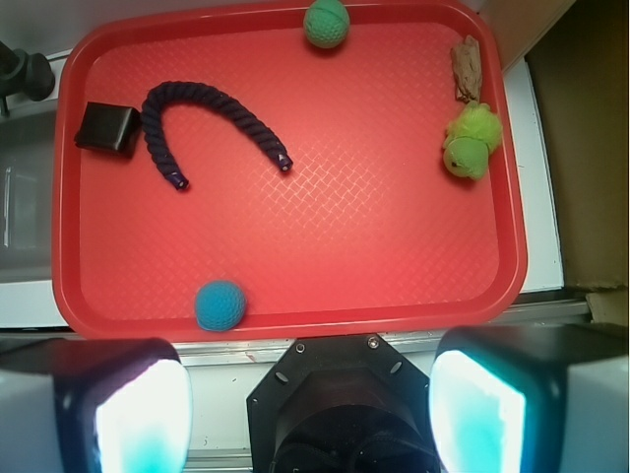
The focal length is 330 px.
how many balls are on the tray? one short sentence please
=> there are two balls on the tray.
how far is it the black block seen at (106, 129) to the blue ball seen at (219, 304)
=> 0.184 m
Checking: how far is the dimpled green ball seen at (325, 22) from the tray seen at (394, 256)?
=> 0.211 m
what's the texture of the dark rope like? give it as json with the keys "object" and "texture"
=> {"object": "rope", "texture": "twisted"}
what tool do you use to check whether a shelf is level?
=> a spirit level
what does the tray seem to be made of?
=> hard plastic
